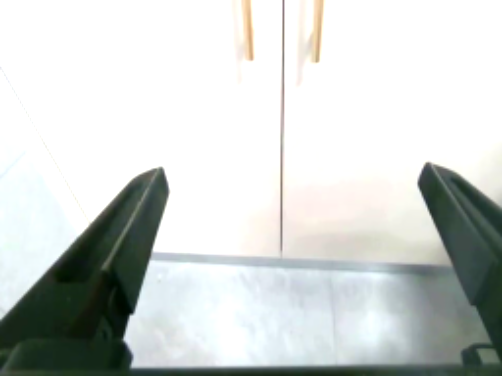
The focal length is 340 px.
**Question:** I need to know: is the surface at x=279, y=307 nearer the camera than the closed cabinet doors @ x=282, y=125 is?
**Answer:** Nope.

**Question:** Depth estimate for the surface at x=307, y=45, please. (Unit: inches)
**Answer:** Close to 15.5 inches.

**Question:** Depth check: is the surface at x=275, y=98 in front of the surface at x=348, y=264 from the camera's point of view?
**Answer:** Yep.

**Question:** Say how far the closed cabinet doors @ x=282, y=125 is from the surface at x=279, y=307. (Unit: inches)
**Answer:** Around 16.5 inches, point to point.

